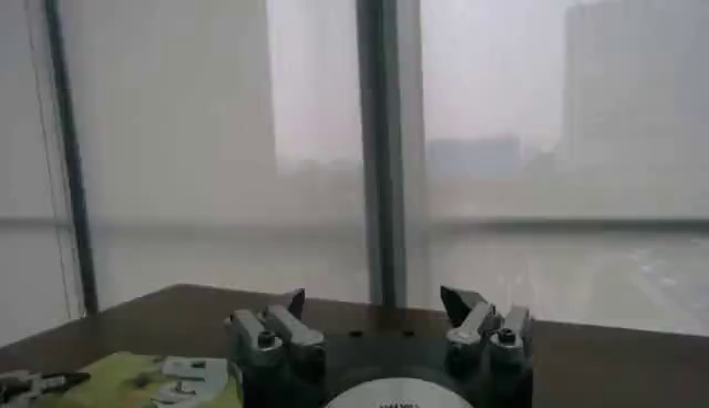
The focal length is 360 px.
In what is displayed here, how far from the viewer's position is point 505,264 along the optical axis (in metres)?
0.494

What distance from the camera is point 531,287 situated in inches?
19.35

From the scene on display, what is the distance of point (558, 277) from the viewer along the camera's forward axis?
48.0 centimetres
